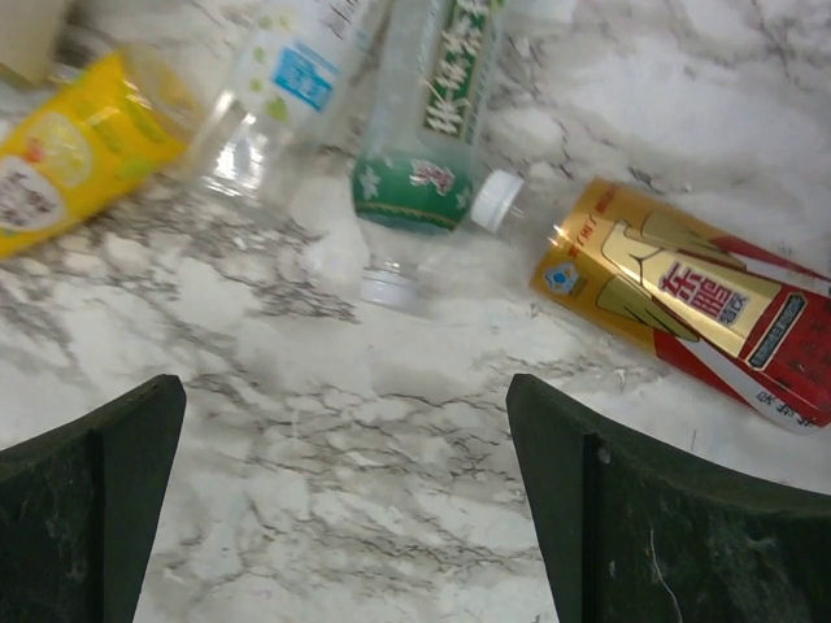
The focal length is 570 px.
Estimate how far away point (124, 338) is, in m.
0.38
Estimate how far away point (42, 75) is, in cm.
32.9
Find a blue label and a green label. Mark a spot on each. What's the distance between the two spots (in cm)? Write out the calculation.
Blue label: pixel (304, 74), depth ≈ 29.1 cm
Green label: pixel (461, 64), depth ≈ 27.4 cm
Offset in the image plane ≈ 7.9 cm
Depth offset = 29.1 - 27.4 = 1.7 cm
Straight-line distance = √(offset in the image plane² + depth offset²) = √(7.9² + 1.7²) = 8.1 cm
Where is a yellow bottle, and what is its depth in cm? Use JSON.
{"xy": [109, 130], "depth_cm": 30.7}
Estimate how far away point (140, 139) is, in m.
0.31
